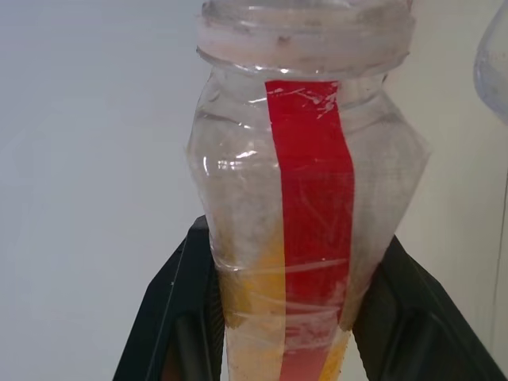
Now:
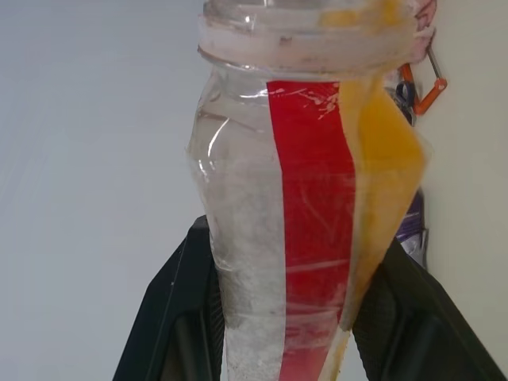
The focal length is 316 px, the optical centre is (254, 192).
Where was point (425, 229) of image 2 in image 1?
hidden
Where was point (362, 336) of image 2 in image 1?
on the gripper
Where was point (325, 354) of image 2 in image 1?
on the gripper
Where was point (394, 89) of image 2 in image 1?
hidden
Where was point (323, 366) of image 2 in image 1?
on the gripper
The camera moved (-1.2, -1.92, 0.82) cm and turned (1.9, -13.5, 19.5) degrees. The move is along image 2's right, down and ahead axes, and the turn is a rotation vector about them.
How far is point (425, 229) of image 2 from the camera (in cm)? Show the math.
Same point in image 1: hidden, so can't triangulate
Estimated depth ≈ 42.1 cm
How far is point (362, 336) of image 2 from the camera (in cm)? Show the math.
Same point in image 1: it moves with the camera, so can't triangulate
Estimated depth ≈ 7.4 cm
